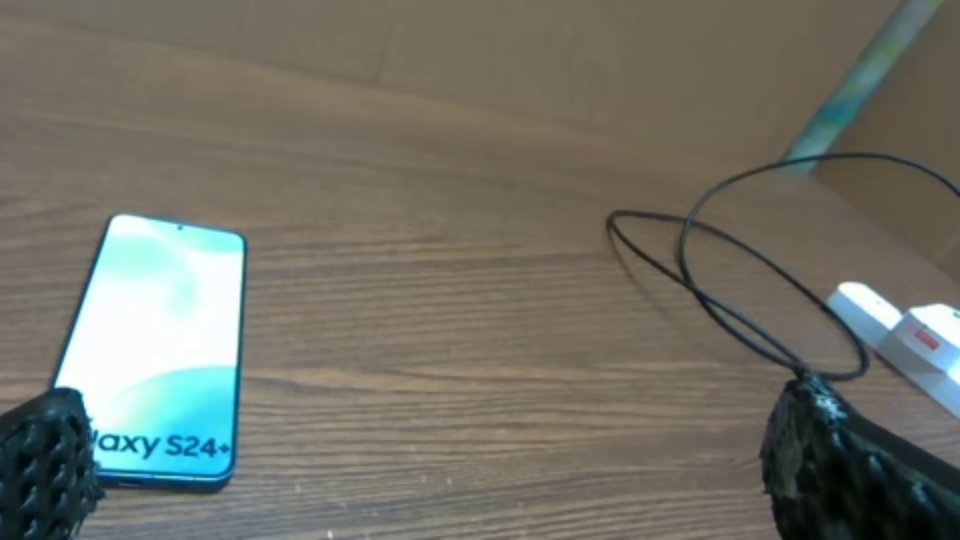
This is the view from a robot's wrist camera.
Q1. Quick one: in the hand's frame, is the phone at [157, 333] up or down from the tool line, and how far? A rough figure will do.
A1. It's 0.11 m down in the gripper's frame.

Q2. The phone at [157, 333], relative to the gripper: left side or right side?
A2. That's left.

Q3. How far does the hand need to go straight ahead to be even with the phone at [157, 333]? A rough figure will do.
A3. 0.16 m more.

